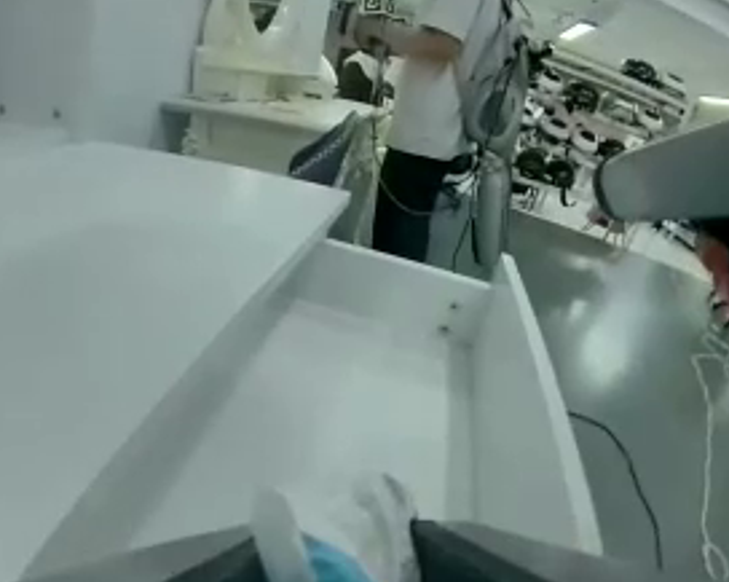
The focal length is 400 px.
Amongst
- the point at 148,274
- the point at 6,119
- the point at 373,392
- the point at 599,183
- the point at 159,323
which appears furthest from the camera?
the point at 6,119

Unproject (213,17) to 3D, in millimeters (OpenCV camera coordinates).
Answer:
(-419, -780, 981)

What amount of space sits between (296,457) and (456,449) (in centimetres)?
14.0

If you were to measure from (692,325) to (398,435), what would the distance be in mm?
3351

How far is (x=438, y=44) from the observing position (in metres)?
0.942

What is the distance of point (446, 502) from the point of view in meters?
0.277

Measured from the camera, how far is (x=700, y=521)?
1.106 metres

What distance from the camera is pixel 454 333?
46.3 cm

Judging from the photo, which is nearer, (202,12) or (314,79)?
(202,12)

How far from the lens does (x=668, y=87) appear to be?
125.39 inches

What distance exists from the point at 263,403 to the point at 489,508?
0.645ft

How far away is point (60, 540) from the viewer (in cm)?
8.9

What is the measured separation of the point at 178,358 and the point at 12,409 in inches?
2.83

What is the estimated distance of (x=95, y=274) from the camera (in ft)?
0.680

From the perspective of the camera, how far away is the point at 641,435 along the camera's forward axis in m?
1.468

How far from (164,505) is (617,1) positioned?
4892mm

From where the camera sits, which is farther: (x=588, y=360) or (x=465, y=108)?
(x=588, y=360)

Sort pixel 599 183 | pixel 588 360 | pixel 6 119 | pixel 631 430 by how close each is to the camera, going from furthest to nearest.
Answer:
1. pixel 588 360
2. pixel 631 430
3. pixel 6 119
4. pixel 599 183

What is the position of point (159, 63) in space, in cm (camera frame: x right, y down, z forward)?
(-50.3, -57.6, 86.7)

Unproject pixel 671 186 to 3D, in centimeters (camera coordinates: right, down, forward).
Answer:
(10.2, -3.6, 11.4)

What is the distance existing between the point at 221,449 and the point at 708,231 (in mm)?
315

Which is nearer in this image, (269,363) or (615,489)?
(269,363)

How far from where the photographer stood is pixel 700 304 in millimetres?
3034
